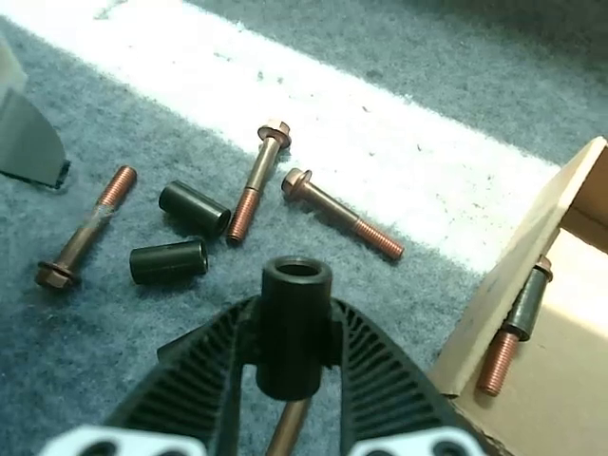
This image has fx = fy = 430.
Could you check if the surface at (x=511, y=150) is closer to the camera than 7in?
no
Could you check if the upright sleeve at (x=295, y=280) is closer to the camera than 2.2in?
no
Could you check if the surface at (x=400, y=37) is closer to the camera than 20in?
yes
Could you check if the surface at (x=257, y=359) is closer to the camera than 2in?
no
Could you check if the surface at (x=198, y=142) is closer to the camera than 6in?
no
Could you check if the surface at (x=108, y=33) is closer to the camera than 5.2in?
no
